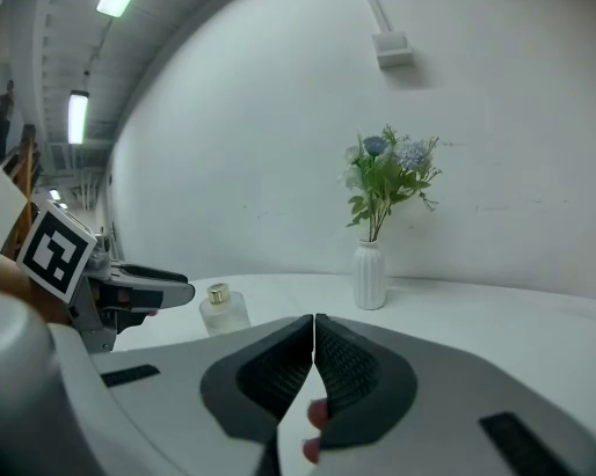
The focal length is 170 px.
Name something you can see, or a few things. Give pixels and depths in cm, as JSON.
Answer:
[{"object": "bottle", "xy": [223, 308], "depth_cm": 22.3}]

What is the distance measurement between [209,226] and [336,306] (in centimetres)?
60.2

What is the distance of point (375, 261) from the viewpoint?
0.883 feet

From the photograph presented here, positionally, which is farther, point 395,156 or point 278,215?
point 278,215

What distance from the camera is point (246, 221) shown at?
22.75 inches

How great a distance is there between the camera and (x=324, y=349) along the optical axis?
0.10 meters

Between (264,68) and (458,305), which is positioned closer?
(458,305)

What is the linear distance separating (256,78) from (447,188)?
0.66m

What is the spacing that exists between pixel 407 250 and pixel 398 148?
0.788ft

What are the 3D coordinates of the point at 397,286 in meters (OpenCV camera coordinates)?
(0.208, 0.106, 0.331)

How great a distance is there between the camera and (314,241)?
1.534 ft

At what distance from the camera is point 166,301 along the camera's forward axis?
16.8 cm

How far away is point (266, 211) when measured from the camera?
0.53 metres

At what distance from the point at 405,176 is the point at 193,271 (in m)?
0.98

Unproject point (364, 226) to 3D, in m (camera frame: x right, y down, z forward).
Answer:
(0.157, -0.027, 0.394)

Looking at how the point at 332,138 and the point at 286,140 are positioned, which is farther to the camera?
the point at 286,140

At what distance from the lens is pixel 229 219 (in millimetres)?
620

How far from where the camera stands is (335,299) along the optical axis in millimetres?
340
